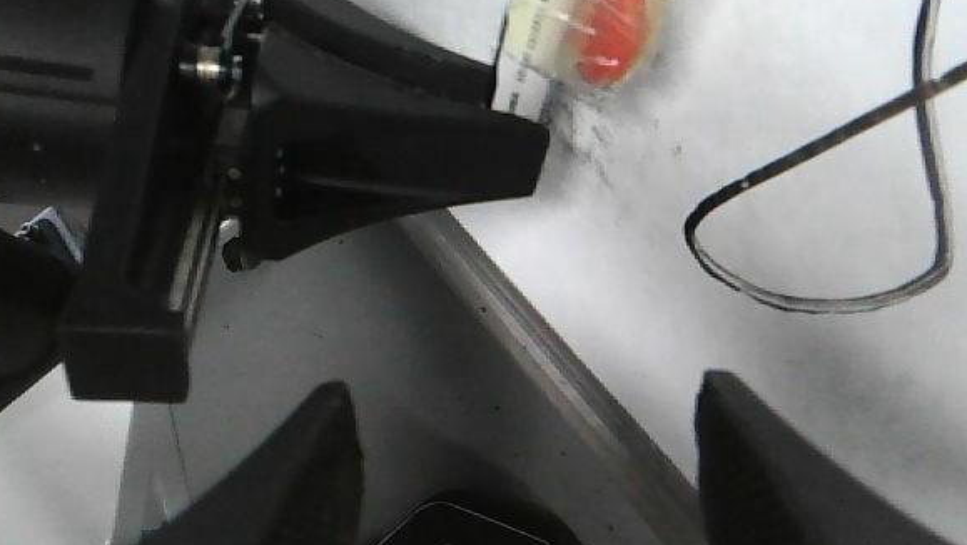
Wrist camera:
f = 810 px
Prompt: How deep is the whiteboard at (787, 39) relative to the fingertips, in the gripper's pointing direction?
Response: 8.1 cm.

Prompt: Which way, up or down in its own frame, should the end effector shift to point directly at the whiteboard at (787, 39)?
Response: Up.

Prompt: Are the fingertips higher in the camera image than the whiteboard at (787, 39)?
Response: No.

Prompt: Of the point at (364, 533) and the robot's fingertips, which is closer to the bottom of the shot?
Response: The point at (364, 533).

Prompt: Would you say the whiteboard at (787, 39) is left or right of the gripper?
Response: Right.

